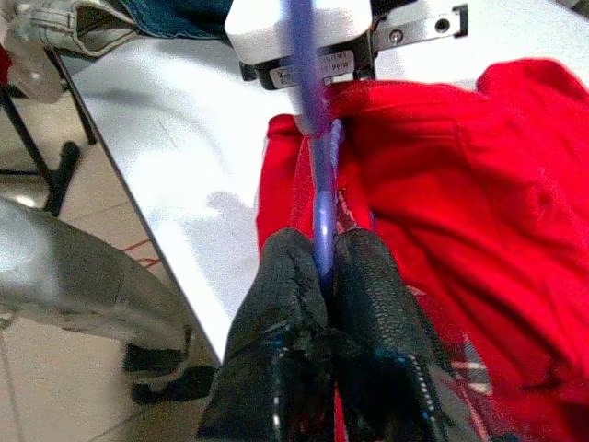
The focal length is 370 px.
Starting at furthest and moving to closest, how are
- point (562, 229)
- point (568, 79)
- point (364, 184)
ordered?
point (568, 79), point (364, 184), point (562, 229)

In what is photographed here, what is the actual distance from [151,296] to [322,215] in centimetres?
50.5

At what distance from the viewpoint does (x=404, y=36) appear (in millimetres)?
166

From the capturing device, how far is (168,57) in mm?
321

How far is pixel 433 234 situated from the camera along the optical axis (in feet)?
0.602

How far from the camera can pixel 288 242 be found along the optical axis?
8.0 cm

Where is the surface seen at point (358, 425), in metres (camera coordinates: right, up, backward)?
(0.011, -0.034, -0.061)

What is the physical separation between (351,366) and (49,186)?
127.5 centimetres

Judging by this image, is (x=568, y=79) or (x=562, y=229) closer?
(x=562, y=229)

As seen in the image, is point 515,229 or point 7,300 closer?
point 515,229

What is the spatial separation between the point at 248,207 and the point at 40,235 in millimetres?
262

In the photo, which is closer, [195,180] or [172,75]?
[195,180]

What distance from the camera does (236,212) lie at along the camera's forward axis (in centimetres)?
23.3

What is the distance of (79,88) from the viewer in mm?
282

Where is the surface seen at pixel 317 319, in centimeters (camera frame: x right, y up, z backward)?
(0.4, -1.7, -6.3)

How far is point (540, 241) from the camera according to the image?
0.159 meters

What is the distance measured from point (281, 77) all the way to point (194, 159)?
149 mm

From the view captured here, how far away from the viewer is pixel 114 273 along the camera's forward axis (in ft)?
1.507

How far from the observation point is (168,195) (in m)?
0.233

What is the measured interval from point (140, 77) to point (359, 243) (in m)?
0.286

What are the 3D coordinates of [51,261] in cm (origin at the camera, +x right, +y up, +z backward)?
(-24.5, -4.4, -37.3)

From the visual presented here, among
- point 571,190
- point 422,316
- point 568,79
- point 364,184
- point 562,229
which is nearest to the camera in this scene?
point 422,316

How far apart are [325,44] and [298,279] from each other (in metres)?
0.073
